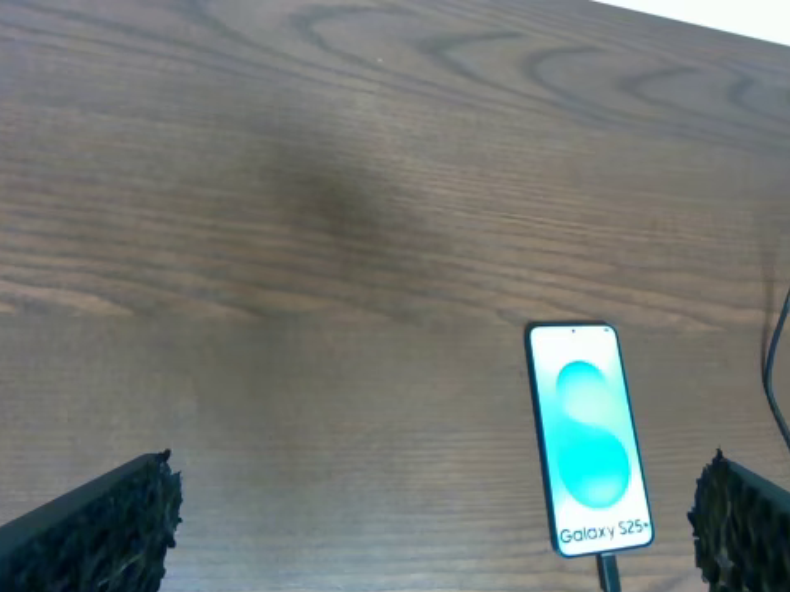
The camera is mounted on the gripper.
### The phone length, in centimetres? Reply in plain English.
Around 15.8 centimetres long.

### Compute the depth of the phone in camera coordinates. I need it in centimetres. Reply in plain English.
Around 36.0 centimetres.

